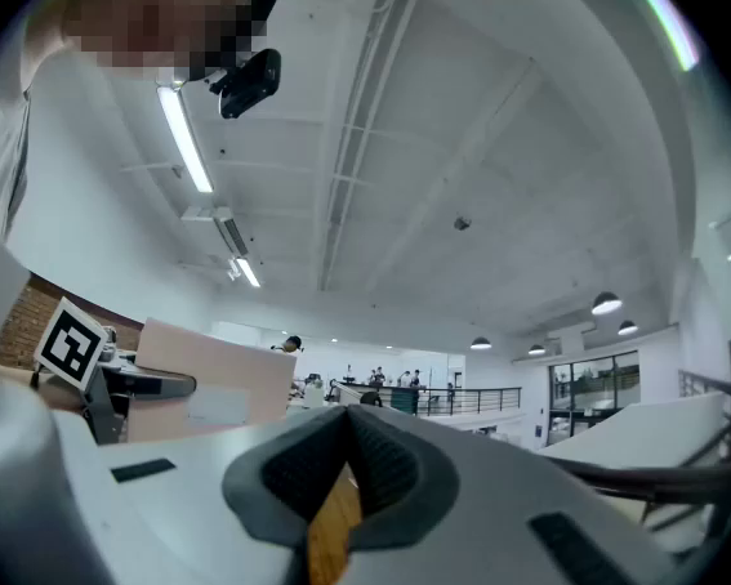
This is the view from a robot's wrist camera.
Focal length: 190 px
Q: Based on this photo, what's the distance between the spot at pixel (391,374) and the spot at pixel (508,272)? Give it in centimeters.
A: 431.5 centimeters.
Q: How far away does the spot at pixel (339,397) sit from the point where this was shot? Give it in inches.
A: 122.8 inches.
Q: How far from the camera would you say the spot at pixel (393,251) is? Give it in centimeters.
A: 368.9 centimeters.
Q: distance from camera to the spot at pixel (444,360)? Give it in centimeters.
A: 636.1 centimeters.
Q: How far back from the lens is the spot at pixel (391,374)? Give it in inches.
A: 228.4 inches.
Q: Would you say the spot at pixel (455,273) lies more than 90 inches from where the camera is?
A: Yes.
